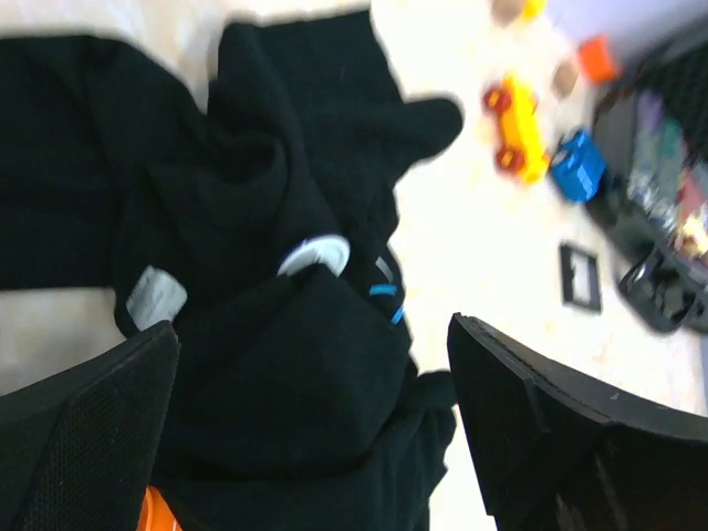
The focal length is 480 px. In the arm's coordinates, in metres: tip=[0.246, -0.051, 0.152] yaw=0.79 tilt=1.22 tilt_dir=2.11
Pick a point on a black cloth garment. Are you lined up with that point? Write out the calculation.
Black cloth garment: at (44, 172)
Where the gripper would land if lowered straight down: (215, 347)
Gap right in the picture ≈ -0.072 m
Gap up in the picture ≈ 0.087 m
Picture right, in the arm's axes = (cos(yaw), sin(yaw)) = (cos(0.79), sin(0.79)) = (0.704, 0.710)
Picture up, in the arm's axes = (-sin(yaw), cos(yaw)) = (-0.710, 0.704)
Move = gap right × picture right + gap up × picture up = -0.072 × (0.704, 0.710) + 0.087 × (-0.710, 0.704) = (-0.112, 0.010) m
Target = tip + move = (0.246, -0.051) + (-0.112, 0.010) = (0.134, -0.041) m
Length of the move = √((-0.112)² + 0.010²) = 0.112 m
Lined up (within 0.02 m)? 0.112 ≥ 0.02, so no
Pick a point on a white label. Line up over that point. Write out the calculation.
White label: at (158, 295)
Where the gripper would land if lowered straight down: (215, 347)
Gap right in the picture ≈ -0.015 m
Gap up in the picture ≈ 0.028 m
Picture right, in the arm's axes = (cos(yaw), sin(yaw)) = (cos(0.79), sin(0.79)) = (0.704, 0.710)
Picture up, in the arm's axes = (-sin(yaw), cos(yaw)) = (-0.710, 0.704)
Move = gap right × picture right + gap up × picture up = -0.015 × (0.704, 0.710) + 0.028 × (-0.710, 0.704) = (-0.030, 0.009) m
Target = tip + move = (0.246, -0.051) + (-0.030, 0.009) = (0.216, -0.042) m
Length of the move = √((-0.030)² + 0.009²) = 0.031 m
Lined up before moving (within 0.02 m)? 0.031 ≥ 0.02, so no
